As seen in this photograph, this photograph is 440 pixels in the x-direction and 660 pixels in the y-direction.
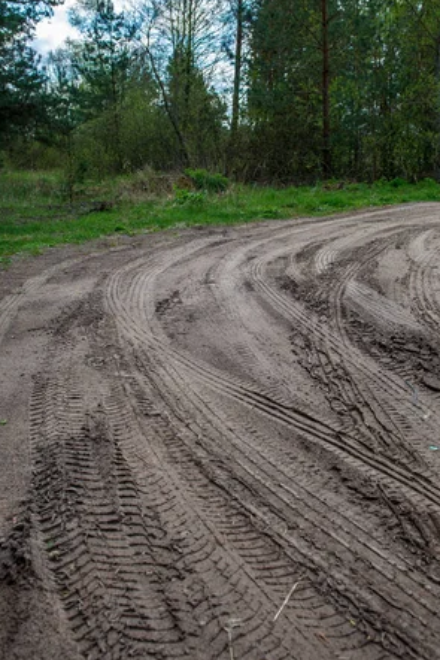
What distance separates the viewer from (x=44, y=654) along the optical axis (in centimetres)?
165

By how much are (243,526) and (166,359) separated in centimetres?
181

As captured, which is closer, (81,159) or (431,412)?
(431,412)

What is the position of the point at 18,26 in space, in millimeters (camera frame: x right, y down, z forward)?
(-6669, -10049, 16918)

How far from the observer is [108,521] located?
2196 mm

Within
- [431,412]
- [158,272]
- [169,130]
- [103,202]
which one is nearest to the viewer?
[431,412]

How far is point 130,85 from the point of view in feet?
78.2

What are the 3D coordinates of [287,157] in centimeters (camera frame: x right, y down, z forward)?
(251, -645, 1936)

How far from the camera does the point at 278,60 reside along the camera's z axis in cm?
1786

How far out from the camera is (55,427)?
2926 mm

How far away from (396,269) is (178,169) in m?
14.8

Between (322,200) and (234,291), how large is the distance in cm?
839

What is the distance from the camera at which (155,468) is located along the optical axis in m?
2.54

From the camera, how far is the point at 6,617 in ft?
5.86

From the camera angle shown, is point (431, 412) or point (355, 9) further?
point (355, 9)

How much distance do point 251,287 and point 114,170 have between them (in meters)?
18.9

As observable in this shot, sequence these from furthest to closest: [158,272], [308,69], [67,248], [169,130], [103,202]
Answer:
[169,130] → [308,69] → [103,202] → [67,248] → [158,272]

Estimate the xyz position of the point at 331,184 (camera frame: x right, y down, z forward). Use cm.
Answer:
(363, -472, 1681)

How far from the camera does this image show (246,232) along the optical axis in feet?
30.4

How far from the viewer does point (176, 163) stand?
2064 centimetres

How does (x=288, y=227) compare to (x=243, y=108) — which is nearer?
(x=288, y=227)

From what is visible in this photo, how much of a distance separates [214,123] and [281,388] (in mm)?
18082

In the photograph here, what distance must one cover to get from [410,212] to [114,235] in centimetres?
582
